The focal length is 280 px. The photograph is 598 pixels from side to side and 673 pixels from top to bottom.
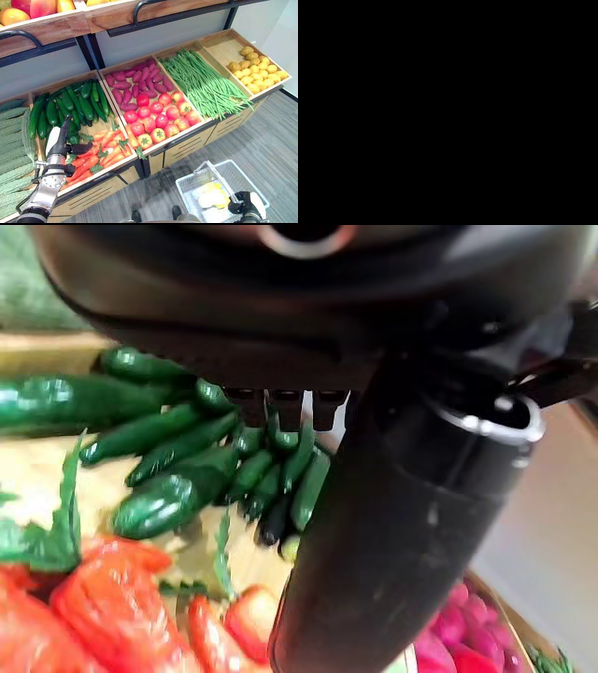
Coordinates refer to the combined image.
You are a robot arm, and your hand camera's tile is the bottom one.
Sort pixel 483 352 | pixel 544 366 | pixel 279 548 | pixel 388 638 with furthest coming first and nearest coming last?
pixel 279 548 > pixel 544 366 > pixel 388 638 > pixel 483 352

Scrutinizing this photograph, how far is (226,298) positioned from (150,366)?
28.5 cm

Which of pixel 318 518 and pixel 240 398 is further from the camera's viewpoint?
pixel 240 398

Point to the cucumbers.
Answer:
[178,477]

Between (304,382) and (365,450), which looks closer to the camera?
(365,450)

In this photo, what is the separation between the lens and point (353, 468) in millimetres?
63

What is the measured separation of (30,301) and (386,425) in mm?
270

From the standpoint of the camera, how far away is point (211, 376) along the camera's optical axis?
0.267 ft

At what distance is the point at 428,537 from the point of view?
0.060 meters

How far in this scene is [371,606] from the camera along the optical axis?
72 millimetres

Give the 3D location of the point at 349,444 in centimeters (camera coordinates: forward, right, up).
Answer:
(6.5, 0.8, 0.4)

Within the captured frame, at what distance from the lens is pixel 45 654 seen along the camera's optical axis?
0.328 ft

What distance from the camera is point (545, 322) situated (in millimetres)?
54

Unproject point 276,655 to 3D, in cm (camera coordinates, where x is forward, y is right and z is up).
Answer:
(10.1, -1.3, -6.9)

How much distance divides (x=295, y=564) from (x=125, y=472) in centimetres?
21.6

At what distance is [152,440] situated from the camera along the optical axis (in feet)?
0.880

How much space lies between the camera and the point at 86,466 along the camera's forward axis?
0.219 meters

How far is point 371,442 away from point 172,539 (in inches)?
8.34
